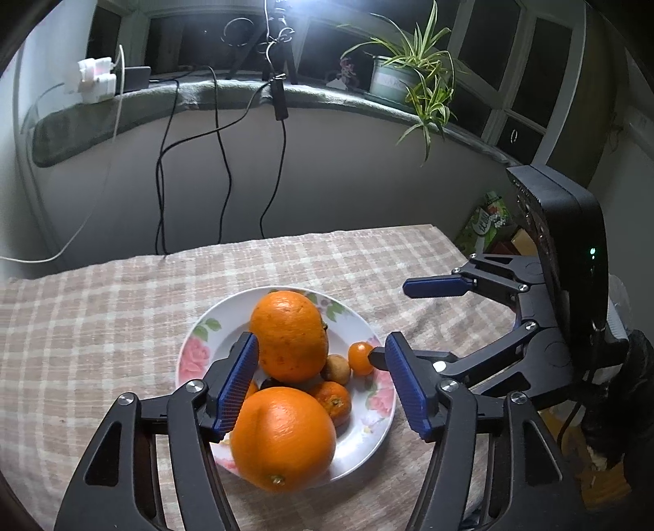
Let me check the distance from pixel (495, 314) to pixel (328, 138). Answer in cm. Just the number.
40.8
Let me check the distance from pixel (269, 256) to pixel (352, 152). Answer in cm. Just the number.
26.7
Let me check the distance from pixel (492, 329) to pixel (135, 114). Answer in cm. Just the number.
61.1
farther from camera: pixel (263, 429) or pixel (269, 256)?
pixel (269, 256)
Pixel (352, 152) nearer to the lens than pixel (492, 329)? True or false?
False.
